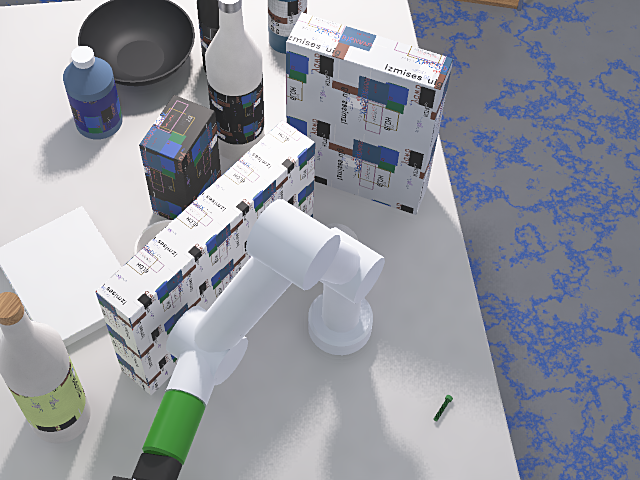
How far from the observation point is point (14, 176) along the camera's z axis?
1522 mm

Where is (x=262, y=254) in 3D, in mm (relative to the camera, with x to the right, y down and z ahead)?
(-57, 14, 1041)

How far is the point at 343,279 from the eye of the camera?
3.954ft

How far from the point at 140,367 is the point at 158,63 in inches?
21.63

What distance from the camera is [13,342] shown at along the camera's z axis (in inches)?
44.10

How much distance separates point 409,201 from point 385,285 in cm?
12.7

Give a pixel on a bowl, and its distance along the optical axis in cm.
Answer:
[139, 39], 165.5 cm

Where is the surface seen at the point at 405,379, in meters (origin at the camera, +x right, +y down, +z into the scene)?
(0.111, 0.181, 1.375)

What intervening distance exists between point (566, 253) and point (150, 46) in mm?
1146

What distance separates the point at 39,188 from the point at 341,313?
0.497 metres

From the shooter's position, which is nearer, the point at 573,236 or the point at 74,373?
the point at 74,373

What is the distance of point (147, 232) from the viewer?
4.574 ft

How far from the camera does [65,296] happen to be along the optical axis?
1.401 m

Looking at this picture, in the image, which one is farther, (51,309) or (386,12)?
(386,12)

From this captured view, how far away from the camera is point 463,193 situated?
96.66 inches

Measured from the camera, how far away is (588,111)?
101.91 inches

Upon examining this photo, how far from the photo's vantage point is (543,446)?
2143mm

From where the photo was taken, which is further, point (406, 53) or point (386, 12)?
point (386, 12)
